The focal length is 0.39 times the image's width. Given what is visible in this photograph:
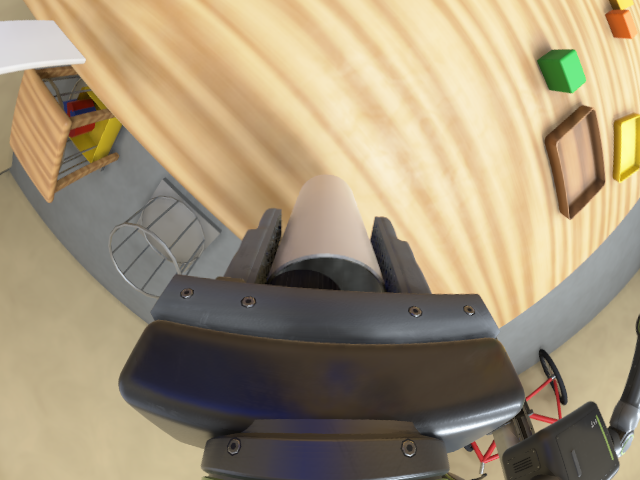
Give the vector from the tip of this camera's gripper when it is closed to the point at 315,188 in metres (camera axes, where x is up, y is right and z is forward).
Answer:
(0.028, -0.008, 0.018)

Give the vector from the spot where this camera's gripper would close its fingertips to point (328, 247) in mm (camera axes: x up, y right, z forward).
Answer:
(-13, -1, -57)

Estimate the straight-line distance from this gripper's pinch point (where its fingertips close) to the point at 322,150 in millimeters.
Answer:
150

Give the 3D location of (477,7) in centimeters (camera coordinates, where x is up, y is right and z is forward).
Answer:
(28.3, 19.2, 16.6)

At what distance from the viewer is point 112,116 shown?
664 mm

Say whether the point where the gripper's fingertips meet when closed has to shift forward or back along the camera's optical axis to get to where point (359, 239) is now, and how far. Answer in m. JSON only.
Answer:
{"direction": "back", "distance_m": 0.041}

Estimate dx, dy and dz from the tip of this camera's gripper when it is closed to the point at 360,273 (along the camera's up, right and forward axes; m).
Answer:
(-0.031, 0.021, -0.005)

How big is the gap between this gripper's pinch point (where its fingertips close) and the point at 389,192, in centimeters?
17.1

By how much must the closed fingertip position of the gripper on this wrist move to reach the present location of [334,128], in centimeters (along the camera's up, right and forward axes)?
(11.7, 1.2, 10.2)

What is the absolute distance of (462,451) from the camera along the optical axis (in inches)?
80.09

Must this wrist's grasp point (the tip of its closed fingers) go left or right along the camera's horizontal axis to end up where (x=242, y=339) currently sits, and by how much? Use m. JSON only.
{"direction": "left", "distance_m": 0.024}

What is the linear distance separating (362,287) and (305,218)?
0.177 ft

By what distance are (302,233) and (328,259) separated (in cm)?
7.3

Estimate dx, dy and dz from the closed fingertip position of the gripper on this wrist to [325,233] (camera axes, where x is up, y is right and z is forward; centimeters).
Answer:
(-0.6, -0.2, -4.6)

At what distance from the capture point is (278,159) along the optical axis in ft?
0.938

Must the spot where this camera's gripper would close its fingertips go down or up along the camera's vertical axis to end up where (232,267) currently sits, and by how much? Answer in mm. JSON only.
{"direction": "down", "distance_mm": 21}

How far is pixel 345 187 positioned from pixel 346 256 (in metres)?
0.107

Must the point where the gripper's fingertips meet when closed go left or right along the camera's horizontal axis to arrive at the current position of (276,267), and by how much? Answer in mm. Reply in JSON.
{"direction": "left", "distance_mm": 24}

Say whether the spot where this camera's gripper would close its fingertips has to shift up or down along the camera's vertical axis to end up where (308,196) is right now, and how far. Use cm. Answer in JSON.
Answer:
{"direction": "up", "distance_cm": 2.1}

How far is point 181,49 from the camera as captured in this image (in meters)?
0.207
